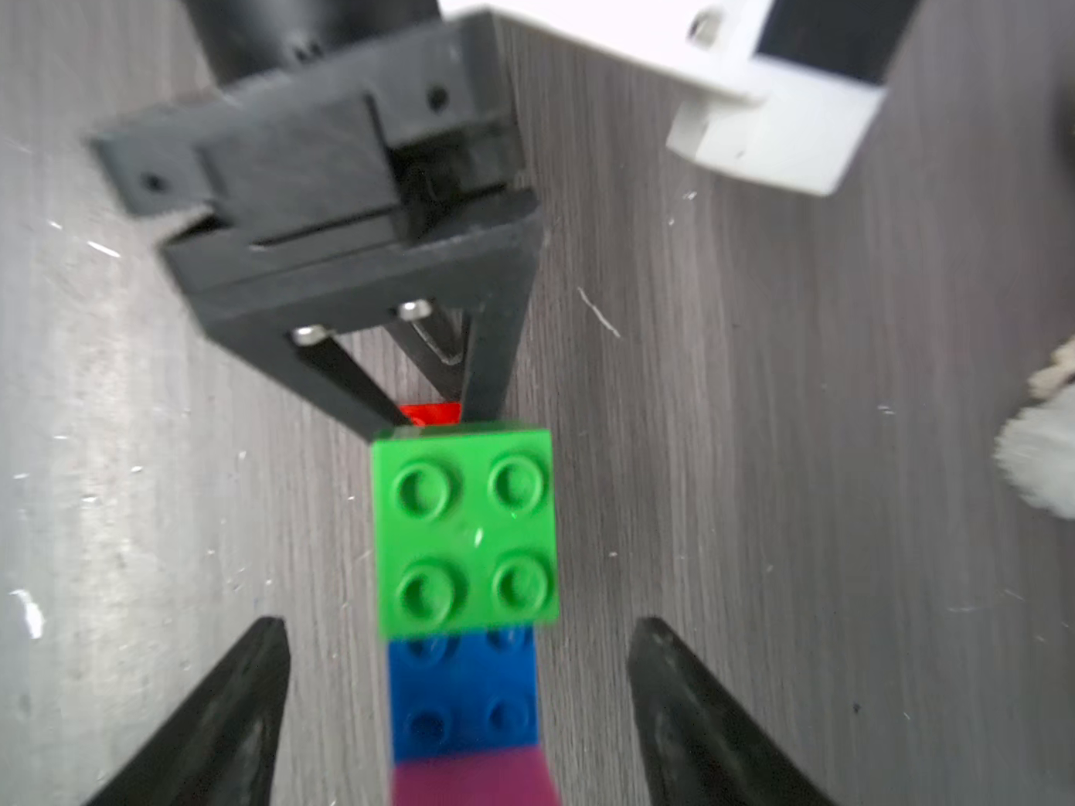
depth of the blue brick at pixel x=465, y=707
(Unit: millimeters) 102 millimetres
need width of the green square brick at pixel x=460, y=482
(Unit: millimeters) 31 millimetres
Where along the depth axis is the green square brick at pixel x=460, y=482, counting from the camera? (Unit: millimeters) 90 millimetres
Estimate how far the blue brick at pixel x=465, y=707 lies from the green square brick at pixel x=460, y=482 in the physical scene. (Unit: millimeters) 46 millimetres
